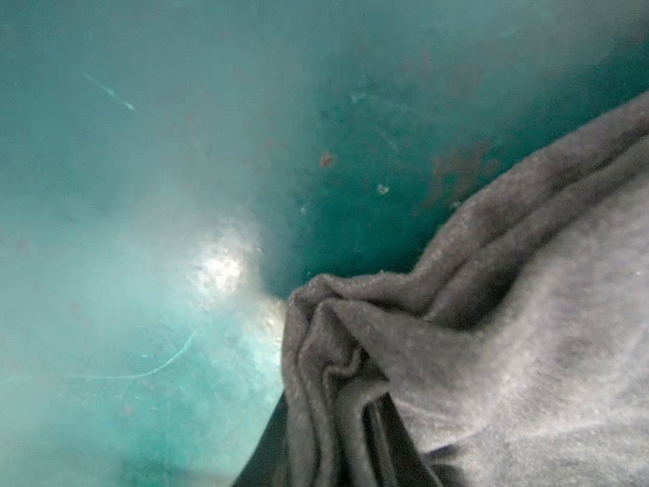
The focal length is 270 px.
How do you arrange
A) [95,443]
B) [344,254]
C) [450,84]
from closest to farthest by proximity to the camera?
[450,84], [344,254], [95,443]

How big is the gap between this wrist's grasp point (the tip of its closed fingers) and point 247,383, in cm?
3.6

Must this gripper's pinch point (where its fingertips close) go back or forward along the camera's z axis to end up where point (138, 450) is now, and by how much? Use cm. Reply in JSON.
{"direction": "forward", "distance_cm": 3.4}

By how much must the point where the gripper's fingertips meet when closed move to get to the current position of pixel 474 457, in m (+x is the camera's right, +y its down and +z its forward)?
(0.049, 0.024, 0.001)

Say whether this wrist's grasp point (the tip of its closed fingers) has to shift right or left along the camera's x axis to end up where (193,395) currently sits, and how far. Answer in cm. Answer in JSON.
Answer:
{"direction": "left", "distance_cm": 5.7}

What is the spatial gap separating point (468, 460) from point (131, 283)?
0.129m

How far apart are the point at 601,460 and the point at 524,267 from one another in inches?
3.48

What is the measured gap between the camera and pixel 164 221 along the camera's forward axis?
0.258ft

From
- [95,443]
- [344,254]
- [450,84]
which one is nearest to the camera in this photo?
[450,84]

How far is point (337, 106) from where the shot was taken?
2.48 inches

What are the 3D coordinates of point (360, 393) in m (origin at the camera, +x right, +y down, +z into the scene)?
(0.010, 0.040, 0.077)

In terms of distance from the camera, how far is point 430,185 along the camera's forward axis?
0.070m

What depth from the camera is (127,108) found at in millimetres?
66

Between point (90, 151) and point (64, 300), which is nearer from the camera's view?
point (90, 151)

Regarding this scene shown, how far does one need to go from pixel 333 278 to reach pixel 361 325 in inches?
0.60

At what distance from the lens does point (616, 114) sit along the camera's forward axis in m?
0.060

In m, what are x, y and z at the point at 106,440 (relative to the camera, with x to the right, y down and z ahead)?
(-0.096, 0.082, 0.128)

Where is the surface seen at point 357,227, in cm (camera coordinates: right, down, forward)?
(1.0, -0.4, 7.6)

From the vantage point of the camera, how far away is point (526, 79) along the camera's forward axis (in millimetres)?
58

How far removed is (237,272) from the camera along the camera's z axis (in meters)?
0.085

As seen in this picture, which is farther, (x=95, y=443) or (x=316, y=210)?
(x=95, y=443)

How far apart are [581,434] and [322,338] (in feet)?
0.321

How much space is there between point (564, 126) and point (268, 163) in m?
0.073

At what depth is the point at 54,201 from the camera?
78 millimetres

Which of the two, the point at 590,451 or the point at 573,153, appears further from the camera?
the point at 590,451

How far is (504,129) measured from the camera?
0.064 meters

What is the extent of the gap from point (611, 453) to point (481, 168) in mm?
113
